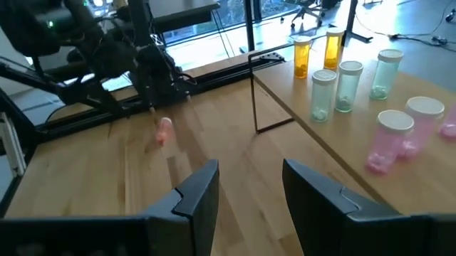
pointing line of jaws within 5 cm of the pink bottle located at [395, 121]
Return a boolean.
False
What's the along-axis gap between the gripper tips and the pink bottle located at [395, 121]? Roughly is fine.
It's 8 cm.
